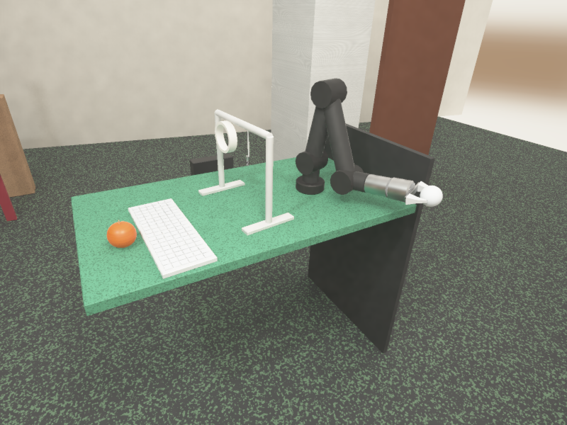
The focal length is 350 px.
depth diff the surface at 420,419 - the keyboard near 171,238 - 33.4 cm
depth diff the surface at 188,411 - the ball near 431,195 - 31.7 cm
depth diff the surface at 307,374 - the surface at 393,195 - 39.6 cm
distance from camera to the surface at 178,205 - 109.5 cm
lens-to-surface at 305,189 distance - 117.9 cm
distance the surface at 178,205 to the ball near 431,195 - 73.5 cm
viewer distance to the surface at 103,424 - 119.4 cm
